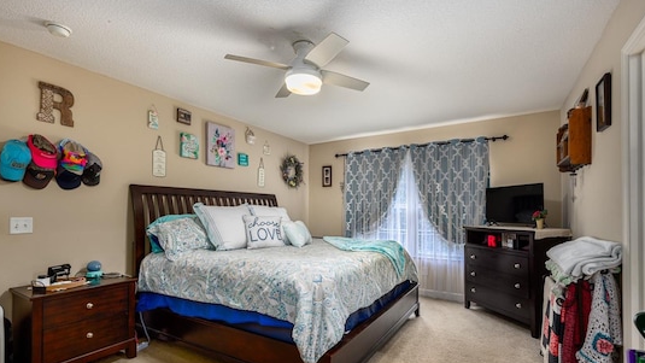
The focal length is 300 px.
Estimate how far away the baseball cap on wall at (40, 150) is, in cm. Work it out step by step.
Opposite edges: (42, 135), (42, 169)
Actual size ≈ 25.7 cm
Size in the image = 169 − 135 = 34 px
Depth = focal length × actual size / size in the image = 300 × 25.7 / 34 = 226.8 cm
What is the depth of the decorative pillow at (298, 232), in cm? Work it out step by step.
Opposite edges: (284, 233), (310, 233)
Actual size ≈ 29.7 cm
Size in the image = 310 − 284 = 26 px
Depth = focal length × actual size / size in the image = 300 × 29.7 / 26 = 342.7 cm
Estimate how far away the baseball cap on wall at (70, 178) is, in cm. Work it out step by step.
Opposite edges: (55, 175), (81, 184)
Actual size ≈ 22.4 cm
Size in the image = √((81 − 55)² + (184 − 175)²) = 28 px
Depth = focal length × actual size / size in the image = 300 × 22.4 / 28 = 240.0 cm
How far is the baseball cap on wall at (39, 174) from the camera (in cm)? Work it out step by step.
Opposite edges: (24, 174), (55, 174)
Actual size ≈ 23.8 cm
Size in the image = 55 − 24 = 31 px
Depth = focal length × actual size / size in the image = 300 × 23.8 / 31 = 230.3 cm
